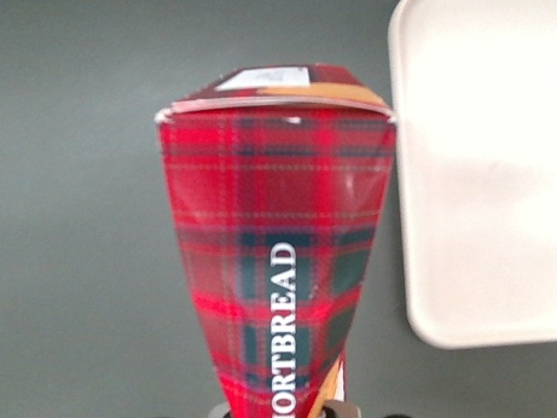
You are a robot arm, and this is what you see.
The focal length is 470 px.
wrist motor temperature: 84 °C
Q: Please tell me the depth of the spot at (549, 81) as seen from the camera. Roughly is fine.
A: ~311 millimetres
Q: Distance from camera to the box @ (277, 244): does it exceed 200 millimetres? Yes or no?
A: No
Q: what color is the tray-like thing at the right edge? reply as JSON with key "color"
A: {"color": "white"}
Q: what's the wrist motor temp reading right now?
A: 84 °C
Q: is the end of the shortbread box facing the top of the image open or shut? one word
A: shut
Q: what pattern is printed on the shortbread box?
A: tartan plaid
Q: How much further away from here is the spot at (358, 56) than the spot at (318, 189)? Roughly is fine.
A: ~253 millimetres
Q: Please tell me the depth of the spot at (236, 291) as seen from the camera. Roughly is fine.
A: ~83 millimetres
